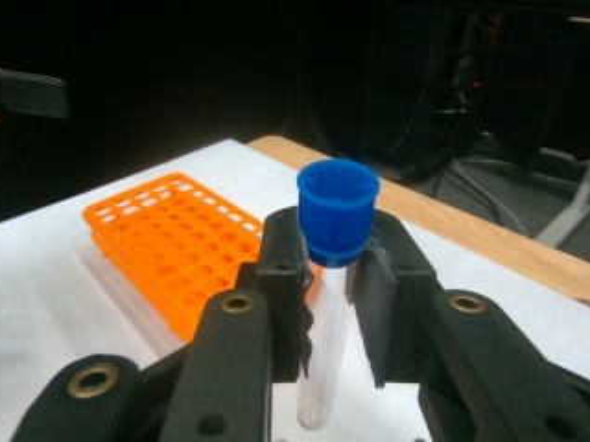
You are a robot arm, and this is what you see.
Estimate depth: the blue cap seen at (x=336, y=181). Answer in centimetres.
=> ~7 cm
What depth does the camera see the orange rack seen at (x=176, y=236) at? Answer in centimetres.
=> ~38 cm
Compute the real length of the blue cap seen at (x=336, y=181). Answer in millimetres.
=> ~19 mm
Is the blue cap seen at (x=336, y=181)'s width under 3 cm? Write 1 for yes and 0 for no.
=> 1
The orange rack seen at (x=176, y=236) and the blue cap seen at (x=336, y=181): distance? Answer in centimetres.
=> ~33 cm
